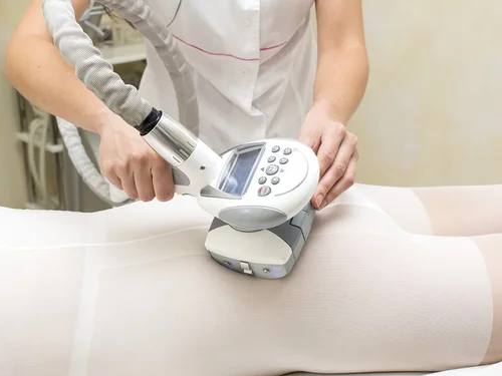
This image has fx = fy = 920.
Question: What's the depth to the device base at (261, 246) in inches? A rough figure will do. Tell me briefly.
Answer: 46 in or so.

